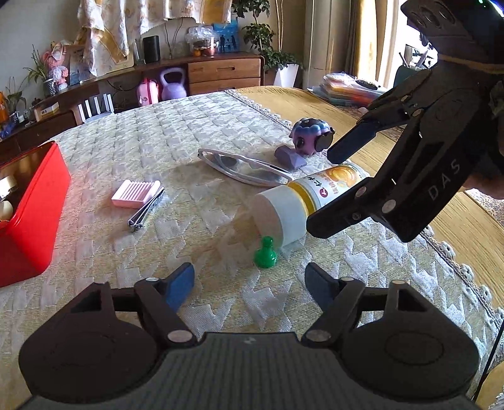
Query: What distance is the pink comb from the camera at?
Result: 0.223 metres
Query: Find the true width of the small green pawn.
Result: 0.014 metres
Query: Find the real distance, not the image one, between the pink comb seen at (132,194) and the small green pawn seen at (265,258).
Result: 0.152 metres
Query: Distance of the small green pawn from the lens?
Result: 0.168 metres
